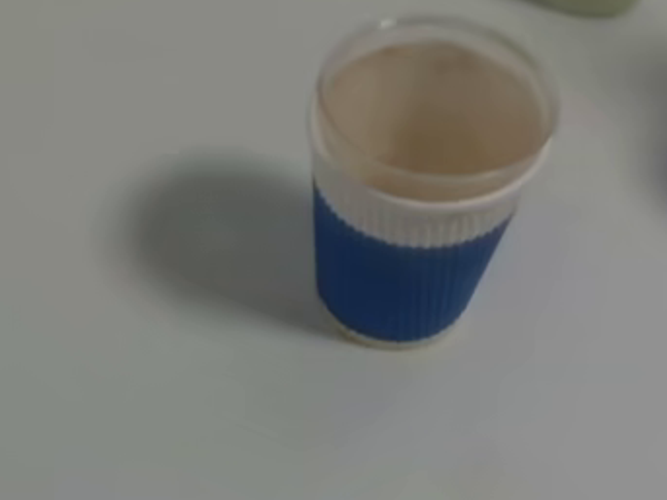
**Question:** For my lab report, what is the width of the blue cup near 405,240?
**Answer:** Around 44 millimeters across.

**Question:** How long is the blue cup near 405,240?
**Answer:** 69 millimeters end to end.

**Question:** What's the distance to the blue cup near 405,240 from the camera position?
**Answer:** Roughly 229 millimeters from the viewpoint.

